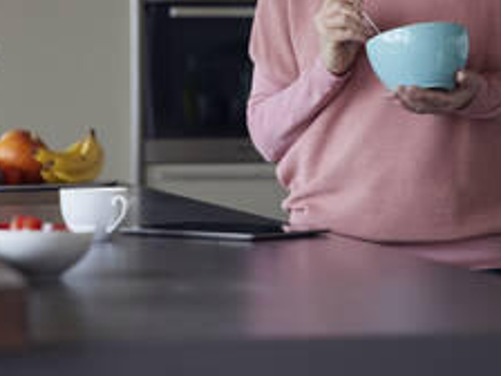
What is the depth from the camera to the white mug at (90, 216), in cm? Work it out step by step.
Edges: (59, 207), (130, 207)
True span across the line of sight ≈ 9.1 cm
Apparent span = 130 - 59 = 71 px
Focal length ≈ 1460 px
Distance = focal length · true span / apparent span = 1460 · 9.1 / 71 = 187.1 cm
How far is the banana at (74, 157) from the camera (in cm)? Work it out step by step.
Edges: (40, 175), (104, 150)
True span across the line of sight ≈ 15.3 cm
Apparent span = √((104 - 40)² + (175 - 150)²) = 69 px
Distance = focal length · true span / apparent span = 1460 · 15.3 / 69 = 323.7 cm
